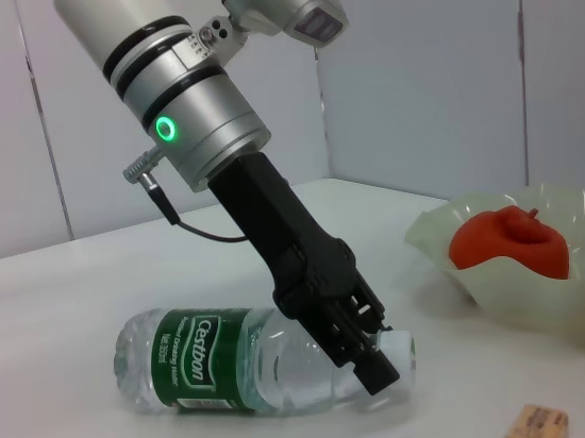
| deeper object, the orange @ (511,243) vs point (39,260) | point (39,260) |
| deeper object, point (580,95) vs point (490,377) | point (580,95) |
| deeper object, point (427,392) vs point (401,196) | point (401,196) |
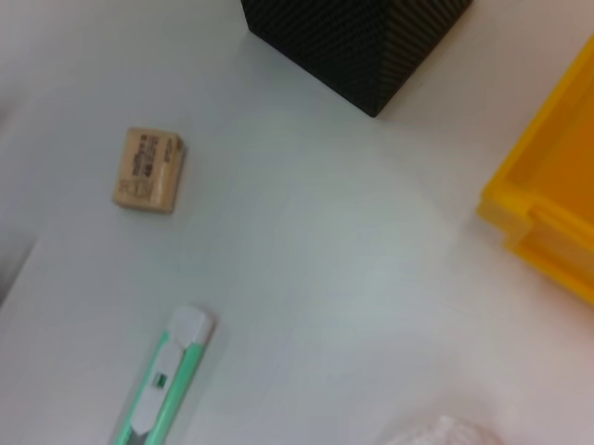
| deeper object, point (9,425) vs point (140,25) | point (140,25) |
| deeper object, point (476,314) vs point (48,123) | point (48,123) |
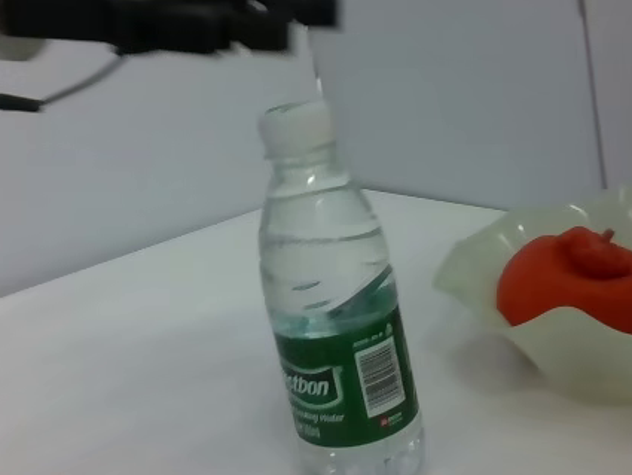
| deeper object, the plate @ (610,350) vs point (207,405) | point (207,405) |
| deeper object, point (235,112) vs point (497,216) | point (235,112) |
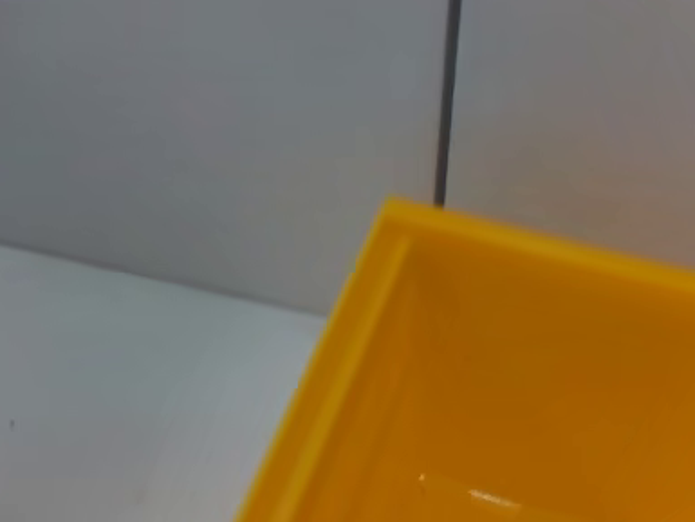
| deeper object, point (634,87) vs point (112,474) | point (112,474) |
| deeper object, point (399,400) vs point (329,492) | point (399,400) |
